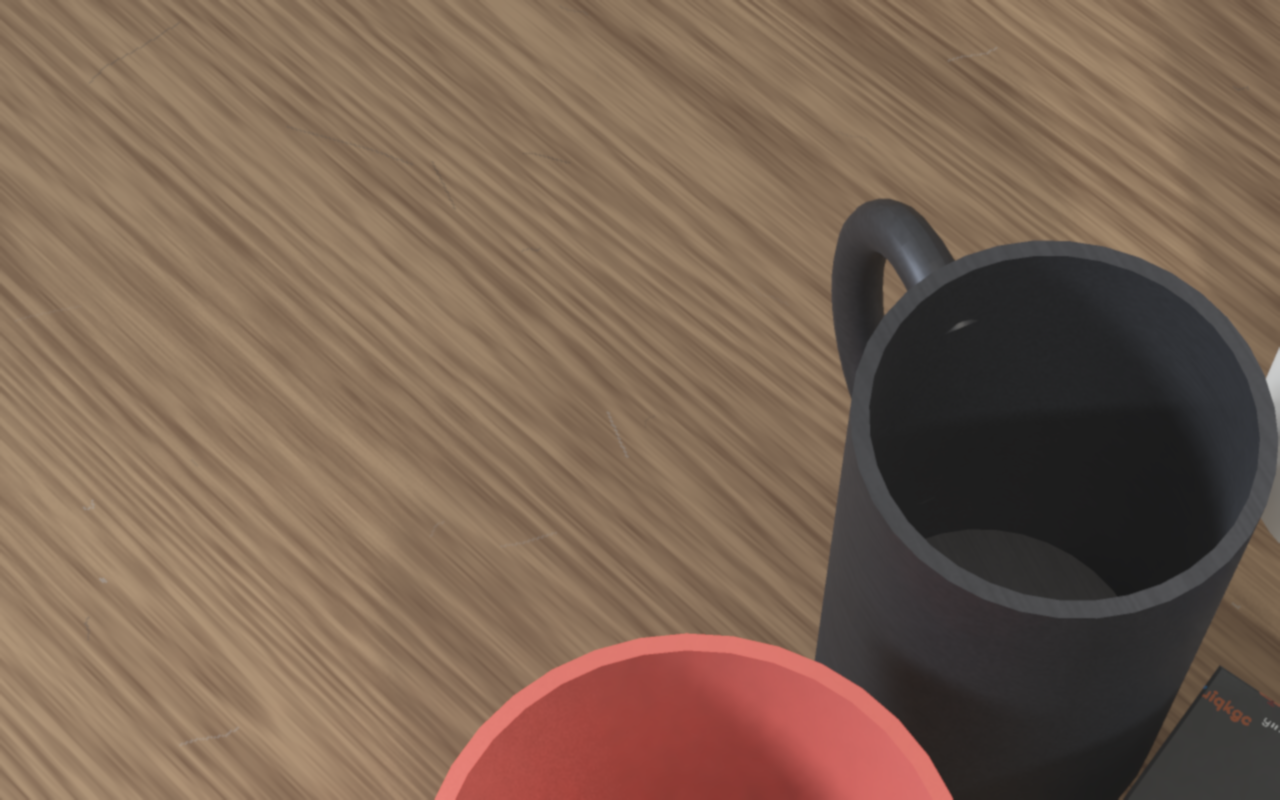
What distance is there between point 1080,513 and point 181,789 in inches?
7.25

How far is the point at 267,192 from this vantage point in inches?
22.77

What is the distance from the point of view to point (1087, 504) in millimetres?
511

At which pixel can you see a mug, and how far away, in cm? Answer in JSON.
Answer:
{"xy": [1038, 488], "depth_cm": 51.5}

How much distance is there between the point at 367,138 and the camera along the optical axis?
0.585m

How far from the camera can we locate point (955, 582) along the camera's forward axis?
41.2cm

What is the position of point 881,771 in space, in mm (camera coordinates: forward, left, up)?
(436, -40, -62)

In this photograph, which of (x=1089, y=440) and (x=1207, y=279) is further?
(x=1207, y=279)

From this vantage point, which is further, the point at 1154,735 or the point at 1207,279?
the point at 1207,279

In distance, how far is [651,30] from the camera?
0.598 m

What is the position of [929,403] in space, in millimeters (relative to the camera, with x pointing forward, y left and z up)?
(477, -52, -1)

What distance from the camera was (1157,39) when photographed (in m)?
0.596

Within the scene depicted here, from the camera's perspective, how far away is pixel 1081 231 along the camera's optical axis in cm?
57.3

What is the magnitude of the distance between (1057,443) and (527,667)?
11.5 centimetres

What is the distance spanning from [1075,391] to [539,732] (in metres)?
0.118

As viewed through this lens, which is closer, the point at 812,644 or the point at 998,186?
the point at 812,644

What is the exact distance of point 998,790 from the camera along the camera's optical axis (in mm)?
479

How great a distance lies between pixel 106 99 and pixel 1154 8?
0.239 meters
